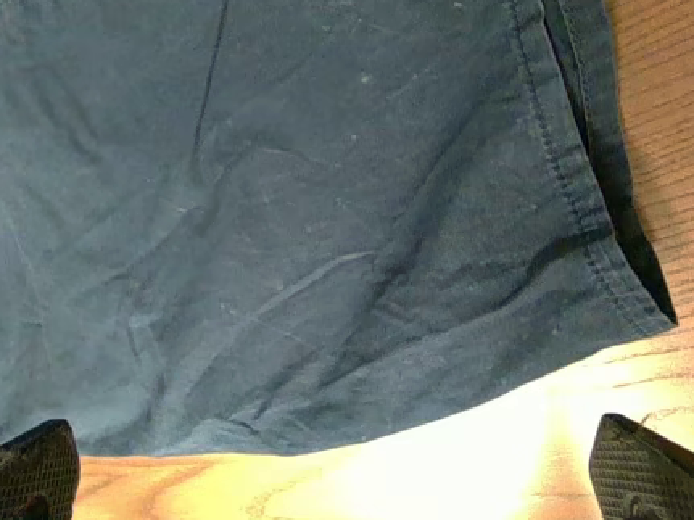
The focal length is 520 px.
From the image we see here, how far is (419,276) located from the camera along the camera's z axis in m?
0.246

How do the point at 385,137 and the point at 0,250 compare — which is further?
the point at 0,250

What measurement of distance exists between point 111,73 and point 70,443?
202 millimetres

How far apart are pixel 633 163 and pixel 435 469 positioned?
189mm

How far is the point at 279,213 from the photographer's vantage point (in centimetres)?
25.2

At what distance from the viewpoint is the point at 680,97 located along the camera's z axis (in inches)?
7.46

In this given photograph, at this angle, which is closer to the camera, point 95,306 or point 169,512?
point 95,306

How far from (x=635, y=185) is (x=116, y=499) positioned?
1.328ft

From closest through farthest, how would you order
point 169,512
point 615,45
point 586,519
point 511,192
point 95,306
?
point 615,45
point 511,192
point 586,519
point 95,306
point 169,512

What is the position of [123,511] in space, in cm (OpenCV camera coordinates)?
(-17.5, 19.6, 39.6)

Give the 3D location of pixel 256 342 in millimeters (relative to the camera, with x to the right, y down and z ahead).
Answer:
(-51, 46, 289)

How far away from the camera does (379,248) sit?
246 mm

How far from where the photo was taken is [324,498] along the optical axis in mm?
328

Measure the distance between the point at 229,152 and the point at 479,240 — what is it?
12.1 centimetres

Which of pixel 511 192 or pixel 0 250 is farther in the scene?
pixel 0 250

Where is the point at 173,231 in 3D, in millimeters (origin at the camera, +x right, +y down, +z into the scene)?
(-92, -15, 273)

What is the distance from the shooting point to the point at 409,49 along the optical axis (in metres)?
0.206

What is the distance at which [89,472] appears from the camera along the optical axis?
387 millimetres

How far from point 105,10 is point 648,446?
25.7 cm

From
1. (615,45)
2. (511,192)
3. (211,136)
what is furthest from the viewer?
(211,136)

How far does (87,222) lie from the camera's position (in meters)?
0.285

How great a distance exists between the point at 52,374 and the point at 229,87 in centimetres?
24.3

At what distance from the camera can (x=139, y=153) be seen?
0.258 metres
